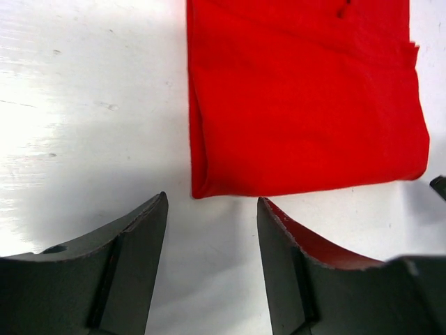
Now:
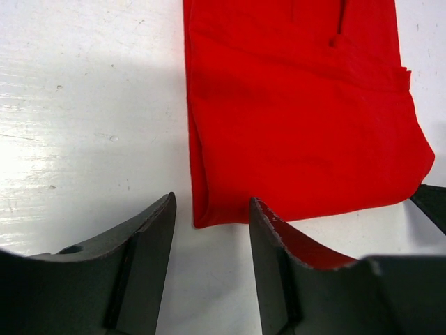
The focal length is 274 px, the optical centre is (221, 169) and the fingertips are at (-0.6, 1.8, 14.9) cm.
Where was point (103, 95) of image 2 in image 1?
[102, 62]
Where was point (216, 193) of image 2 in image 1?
[215, 167]
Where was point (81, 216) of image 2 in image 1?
[80, 184]
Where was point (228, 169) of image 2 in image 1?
[227, 142]
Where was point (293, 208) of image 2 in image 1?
[290, 182]
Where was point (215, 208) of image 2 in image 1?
[214, 180]
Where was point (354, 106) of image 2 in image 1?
[358, 81]
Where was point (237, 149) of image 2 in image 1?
[237, 122]
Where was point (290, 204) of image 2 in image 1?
[287, 178]
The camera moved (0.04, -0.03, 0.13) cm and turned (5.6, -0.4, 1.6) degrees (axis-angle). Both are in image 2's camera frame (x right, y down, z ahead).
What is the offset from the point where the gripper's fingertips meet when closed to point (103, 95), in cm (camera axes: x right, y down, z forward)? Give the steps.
Match in image 1: (102, 62)
Lens distortion: small
Without the rotation = (102, 62) rotated by (-5.6, 0.4, -1.6) degrees = (106, 95)
Parallax in x = 106 − 103 = 3 px, too small to triangulate
Depth ≈ 14.2 cm
Right of the camera = (x − centre x) × depth / focal length = (103 − 221) × 14.2 / 274 = -6.1 cm
Down from the camera = (y − centre y) × depth / focal length = (95 − 169) × 14.2 / 274 = -3.8 cm
From the fingertips = (right, down, depth) − fingertips = (-6.1, -3.8, 14.2) − (-0.6, 1.8, 14.9) = (-5.5, -5.6, -0.7) cm
Would closing now pinch that exact spot? no
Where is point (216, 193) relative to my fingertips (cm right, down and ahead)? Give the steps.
Match in image 1: (215, 167)
Lens distortion: small
Without the rotation = (215, 167) rotated by (-5.6, 0.4, -1.6) degrees = (217, 194)
Parallax in x = 217 − 216 = 1 px, too small to triangulate
Depth ≈ 15.8 cm
Right of the camera = (x − centre x) × depth / focal length = (216 − 221) × 15.8 / 274 = -0.3 cm
Down from the camera = (y − centre y) × depth / focal length = (193 − 169) × 15.8 / 274 = 1.4 cm
From the fingertips = (right, down, depth) − fingertips = (-0.3, 1.4, 15.8) − (-0.6, 1.8, 14.9) = (0.3, -0.4, 0.9) cm
Would closing now pinch that exact spot? maybe
